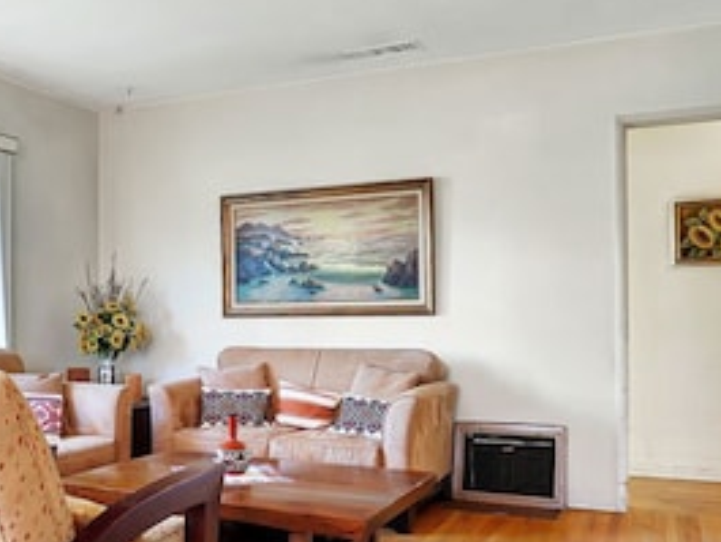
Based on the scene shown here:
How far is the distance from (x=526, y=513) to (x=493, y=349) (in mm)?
959

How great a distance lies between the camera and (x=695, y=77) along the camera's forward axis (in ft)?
15.8

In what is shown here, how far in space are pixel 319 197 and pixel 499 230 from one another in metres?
1.14

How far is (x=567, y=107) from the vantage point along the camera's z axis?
498 centimetres

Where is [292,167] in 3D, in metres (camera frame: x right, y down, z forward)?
(-0.48, -0.68, 5.48)

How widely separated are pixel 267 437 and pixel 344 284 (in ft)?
4.26

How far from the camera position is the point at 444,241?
5136 mm

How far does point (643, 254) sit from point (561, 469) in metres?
1.92

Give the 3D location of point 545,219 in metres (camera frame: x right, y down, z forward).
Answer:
(1.02, -0.28, 4.96)

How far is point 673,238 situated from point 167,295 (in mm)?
3445

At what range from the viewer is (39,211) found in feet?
17.3

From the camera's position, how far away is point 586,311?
485cm

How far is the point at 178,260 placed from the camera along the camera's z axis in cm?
571

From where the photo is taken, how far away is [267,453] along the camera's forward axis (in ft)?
13.6

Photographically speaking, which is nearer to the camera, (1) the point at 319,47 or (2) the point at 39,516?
(2) the point at 39,516

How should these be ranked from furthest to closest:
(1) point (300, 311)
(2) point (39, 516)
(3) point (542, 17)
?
(1) point (300, 311) → (3) point (542, 17) → (2) point (39, 516)

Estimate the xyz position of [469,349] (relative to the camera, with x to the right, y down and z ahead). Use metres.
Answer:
(0.62, 0.49, 5.04)

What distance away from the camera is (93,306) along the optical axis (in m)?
5.65

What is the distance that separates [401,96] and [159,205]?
1.86 metres

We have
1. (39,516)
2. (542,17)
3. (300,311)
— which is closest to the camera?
(39,516)

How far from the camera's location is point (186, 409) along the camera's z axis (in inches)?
185
